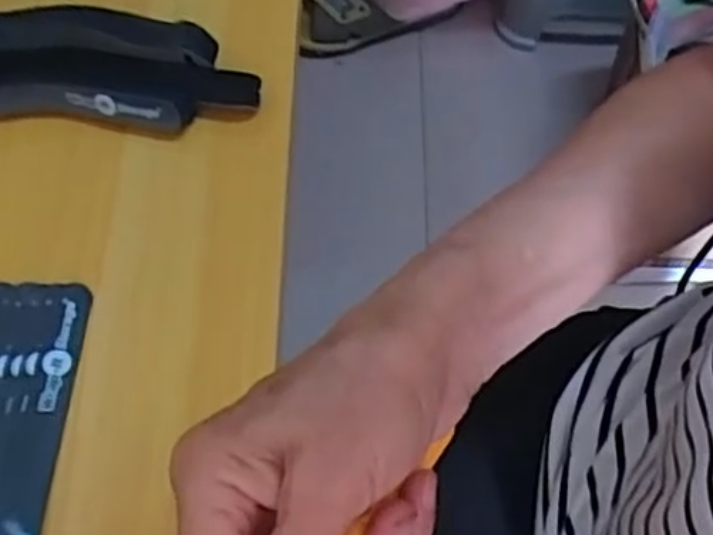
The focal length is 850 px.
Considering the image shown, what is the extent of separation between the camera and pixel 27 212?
51.6 cm

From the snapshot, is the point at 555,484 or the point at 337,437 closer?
the point at 337,437

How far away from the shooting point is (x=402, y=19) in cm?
109.9

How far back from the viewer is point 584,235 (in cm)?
30.0

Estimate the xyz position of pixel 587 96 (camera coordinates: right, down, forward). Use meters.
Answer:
(0.321, -0.239, 1.150)

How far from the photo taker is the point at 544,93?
1152mm

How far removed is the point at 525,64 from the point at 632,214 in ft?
2.858

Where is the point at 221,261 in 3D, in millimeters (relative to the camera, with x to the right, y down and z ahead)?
(-82, -4, 524)

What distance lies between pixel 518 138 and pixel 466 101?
0.310 ft

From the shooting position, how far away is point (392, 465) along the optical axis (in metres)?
0.234

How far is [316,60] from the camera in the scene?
3.666 feet

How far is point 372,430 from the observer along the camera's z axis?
0.232 meters

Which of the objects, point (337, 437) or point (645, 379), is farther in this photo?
point (645, 379)

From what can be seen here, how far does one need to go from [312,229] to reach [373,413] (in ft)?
3.217

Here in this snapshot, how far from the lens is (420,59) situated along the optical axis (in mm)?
1136

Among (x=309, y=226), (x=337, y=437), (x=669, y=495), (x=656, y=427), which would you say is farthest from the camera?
(x=309, y=226)

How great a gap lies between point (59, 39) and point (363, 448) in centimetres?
35.9

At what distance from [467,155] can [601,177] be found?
91.3cm

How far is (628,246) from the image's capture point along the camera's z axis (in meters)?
0.316

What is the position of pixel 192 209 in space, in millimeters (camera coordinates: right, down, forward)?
(-98, -35, 517)

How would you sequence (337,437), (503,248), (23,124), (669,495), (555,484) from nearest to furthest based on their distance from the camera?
(337,437), (503,248), (669,495), (555,484), (23,124)

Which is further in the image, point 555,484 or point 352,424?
point 555,484

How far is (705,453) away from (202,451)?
0.542 feet
